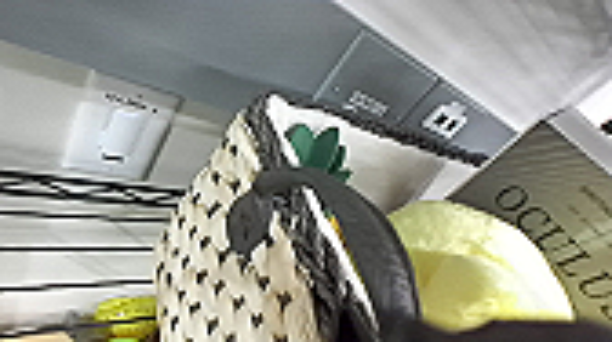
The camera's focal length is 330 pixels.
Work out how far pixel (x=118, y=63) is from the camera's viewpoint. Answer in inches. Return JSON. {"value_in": 9.6}
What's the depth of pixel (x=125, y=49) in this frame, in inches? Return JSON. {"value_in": 9.4}
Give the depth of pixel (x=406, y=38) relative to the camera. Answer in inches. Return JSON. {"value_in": 14.7}
